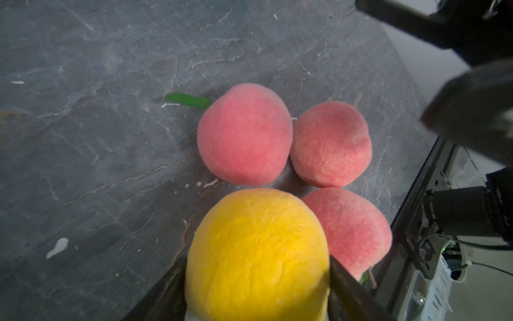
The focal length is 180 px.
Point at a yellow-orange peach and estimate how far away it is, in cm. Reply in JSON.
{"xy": [258, 250], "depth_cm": 6.8}
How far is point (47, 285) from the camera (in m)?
0.103
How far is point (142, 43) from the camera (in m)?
0.162
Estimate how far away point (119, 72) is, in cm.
14.8
